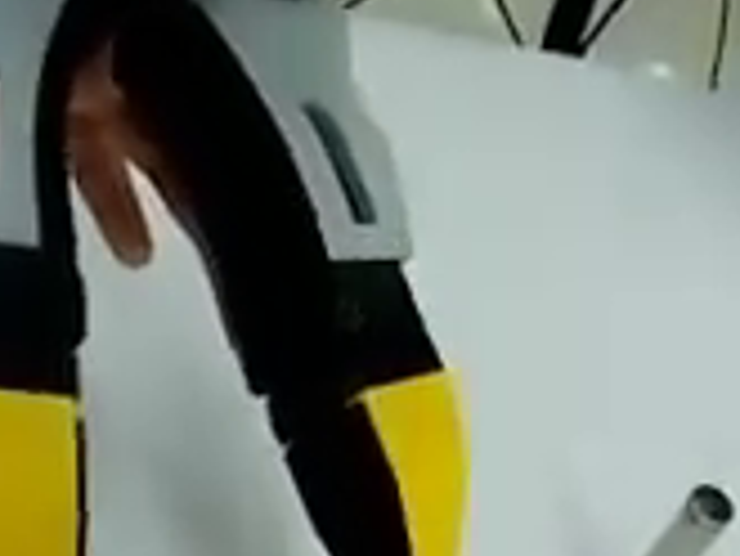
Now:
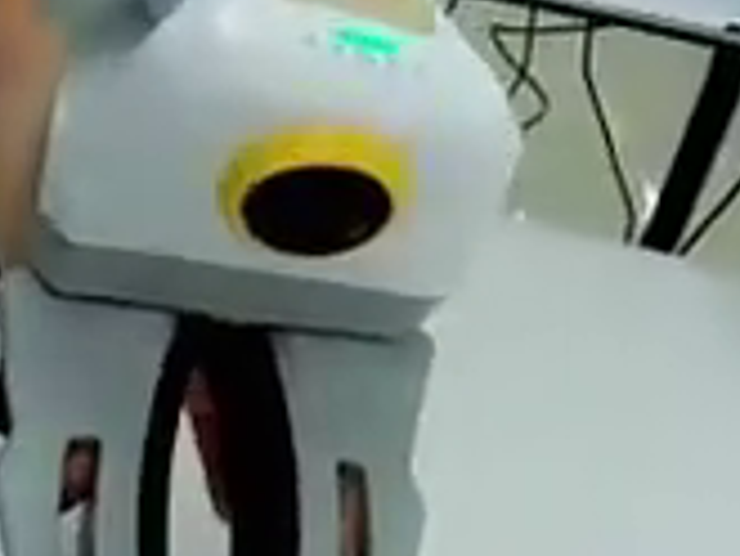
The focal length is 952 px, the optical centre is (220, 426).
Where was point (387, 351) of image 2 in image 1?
[312, 9]
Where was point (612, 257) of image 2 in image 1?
[515, 57]
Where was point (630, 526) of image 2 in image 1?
[576, 298]
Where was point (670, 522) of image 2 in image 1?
[616, 293]
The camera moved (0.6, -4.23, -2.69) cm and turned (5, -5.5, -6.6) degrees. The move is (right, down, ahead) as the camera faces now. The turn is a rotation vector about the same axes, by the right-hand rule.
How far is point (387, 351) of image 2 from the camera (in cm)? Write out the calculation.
In image 1: (312, 9)
Lens distortion: too large to triangulate
Depth ≈ 18.2 cm
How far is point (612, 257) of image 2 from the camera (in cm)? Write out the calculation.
In image 1: (515, 57)
Lens distortion: too large to triangulate
Depth ≈ 52.2 cm
